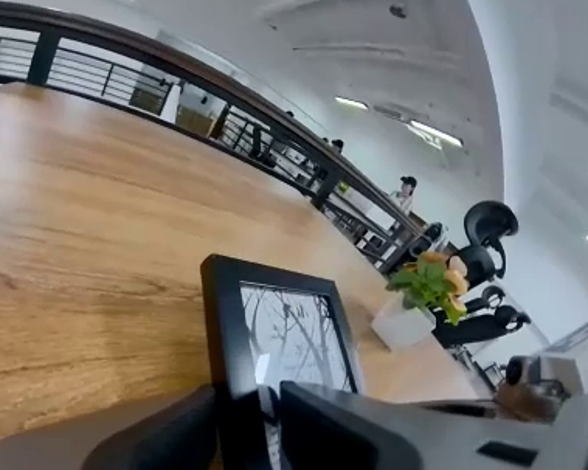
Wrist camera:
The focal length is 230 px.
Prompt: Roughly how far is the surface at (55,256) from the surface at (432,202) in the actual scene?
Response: Approximately 5.60 m

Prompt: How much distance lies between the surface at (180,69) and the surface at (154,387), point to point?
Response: Approximately 0.84 m

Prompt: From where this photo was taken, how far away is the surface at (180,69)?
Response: Approximately 0.61 m

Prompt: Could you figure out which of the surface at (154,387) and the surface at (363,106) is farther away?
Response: The surface at (363,106)

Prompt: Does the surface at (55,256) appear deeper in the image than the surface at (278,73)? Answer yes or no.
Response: No

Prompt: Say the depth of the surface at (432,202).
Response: Approximately 4.76 m

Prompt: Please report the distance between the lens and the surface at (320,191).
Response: Approximately 1.25 m

